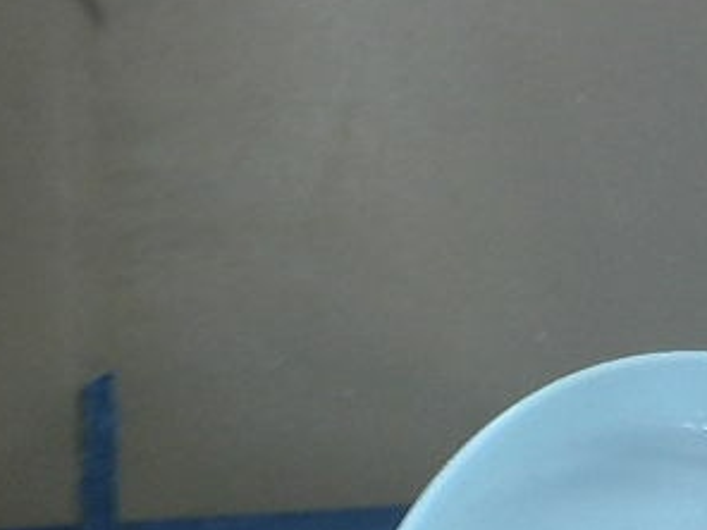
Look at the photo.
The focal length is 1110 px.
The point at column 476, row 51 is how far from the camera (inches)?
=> Maybe 14.1 in.
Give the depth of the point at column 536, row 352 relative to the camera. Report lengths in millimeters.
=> It's 309 mm away.
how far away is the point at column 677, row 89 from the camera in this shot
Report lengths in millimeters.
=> Its depth is about 384 mm.
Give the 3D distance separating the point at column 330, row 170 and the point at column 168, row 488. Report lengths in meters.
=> That's roughly 0.106 m.
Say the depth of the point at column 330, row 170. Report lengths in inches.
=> Estimated at 12.4 in.
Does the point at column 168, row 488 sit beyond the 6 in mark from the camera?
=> Yes.
